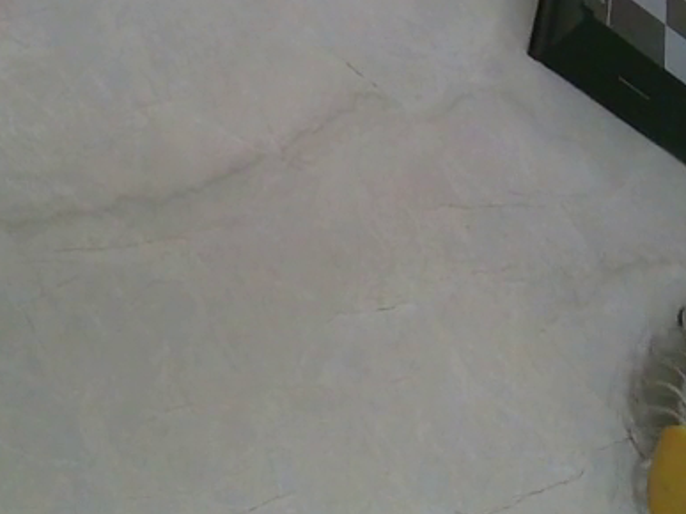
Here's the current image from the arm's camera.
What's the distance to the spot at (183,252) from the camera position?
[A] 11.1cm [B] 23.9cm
B
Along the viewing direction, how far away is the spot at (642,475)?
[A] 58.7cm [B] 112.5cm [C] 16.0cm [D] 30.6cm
D
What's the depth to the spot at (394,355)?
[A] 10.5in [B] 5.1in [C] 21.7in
A
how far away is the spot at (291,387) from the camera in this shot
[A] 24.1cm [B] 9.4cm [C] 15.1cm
A
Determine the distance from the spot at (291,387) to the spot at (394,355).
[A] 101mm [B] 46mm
B
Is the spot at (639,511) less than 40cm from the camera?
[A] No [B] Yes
B
